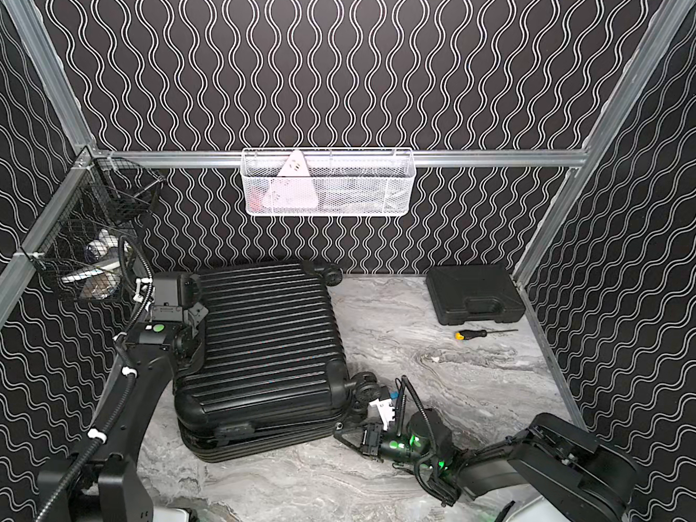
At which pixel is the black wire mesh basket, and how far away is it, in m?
(84, 248), 0.850 m
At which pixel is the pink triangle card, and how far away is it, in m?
(294, 187), 0.875 m
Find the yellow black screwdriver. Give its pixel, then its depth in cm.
(463, 335), 106.2 cm
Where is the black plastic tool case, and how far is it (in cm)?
(483, 292), 109.8 cm
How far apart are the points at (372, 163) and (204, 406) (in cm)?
66.6
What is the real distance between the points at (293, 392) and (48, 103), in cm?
79.1
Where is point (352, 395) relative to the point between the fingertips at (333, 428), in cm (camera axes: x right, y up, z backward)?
3.7, 7.5, 3.7
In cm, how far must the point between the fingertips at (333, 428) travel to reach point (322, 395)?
9.8
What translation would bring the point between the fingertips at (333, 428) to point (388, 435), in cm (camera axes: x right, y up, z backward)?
10.3, 0.1, 5.5
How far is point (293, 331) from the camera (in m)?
0.834
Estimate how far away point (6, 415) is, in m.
0.696
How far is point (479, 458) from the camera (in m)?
0.623
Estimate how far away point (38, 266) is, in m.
0.726
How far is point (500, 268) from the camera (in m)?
1.196
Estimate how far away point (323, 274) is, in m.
0.992
